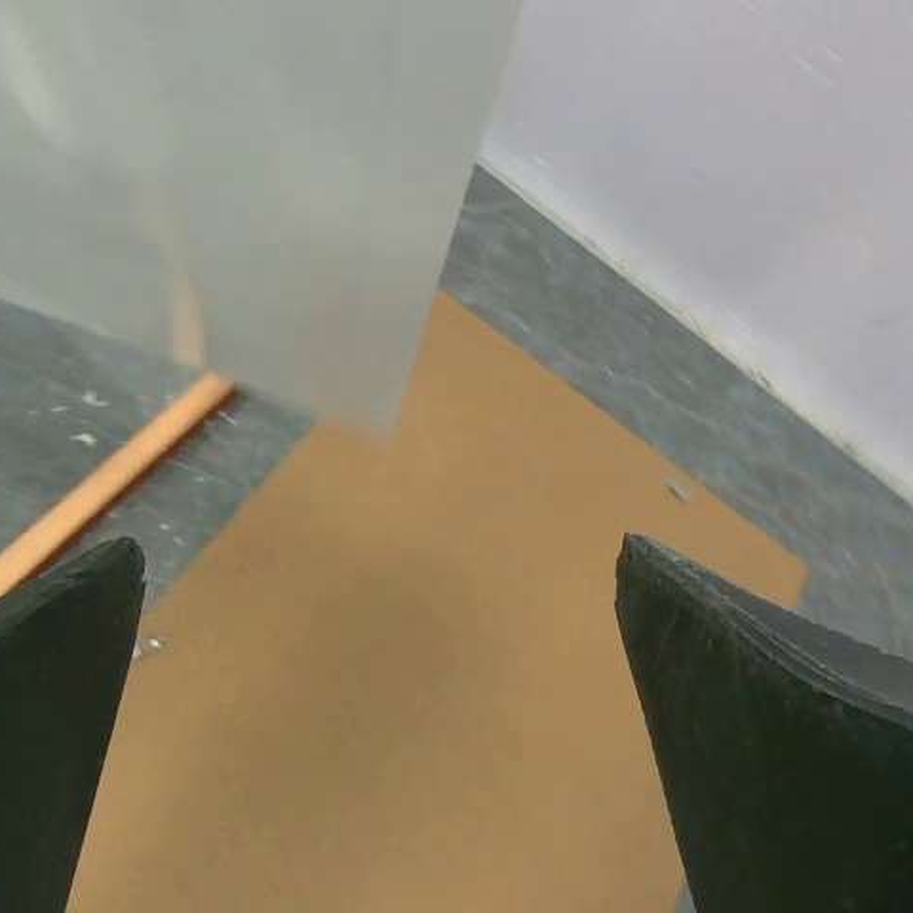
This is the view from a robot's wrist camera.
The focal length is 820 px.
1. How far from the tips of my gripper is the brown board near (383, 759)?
291 millimetres.
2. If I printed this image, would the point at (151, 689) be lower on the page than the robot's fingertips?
Yes.
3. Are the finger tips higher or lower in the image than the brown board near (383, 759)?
Higher.
